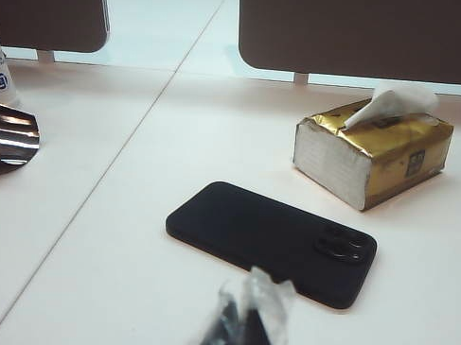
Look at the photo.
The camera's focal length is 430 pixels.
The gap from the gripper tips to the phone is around 24 cm.
